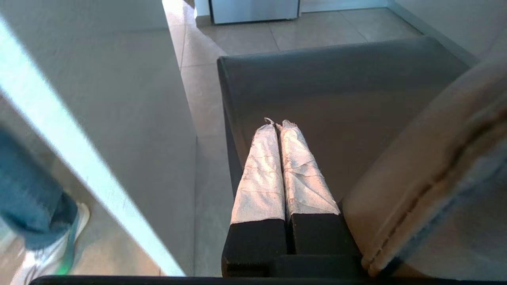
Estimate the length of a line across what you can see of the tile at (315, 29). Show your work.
Real span ≈ 60.6 cm
Opposite edges: (273, 34), (352, 26)
Apparent span = √((352 - 273)² + (34 - 26)²) = 79 px
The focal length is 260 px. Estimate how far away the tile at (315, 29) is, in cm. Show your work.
Distance from the camera = focal length · real span / apparent span = 260 · 60.6 / 79 = 199.4 cm
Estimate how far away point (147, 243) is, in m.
0.456
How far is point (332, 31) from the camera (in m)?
1.840
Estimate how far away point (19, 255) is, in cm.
78.3
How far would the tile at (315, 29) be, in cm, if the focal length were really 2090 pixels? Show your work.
Distance from the camera = focal length · real span / apparent span = 2090 · 60.6 / 79 = 1603.2 cm
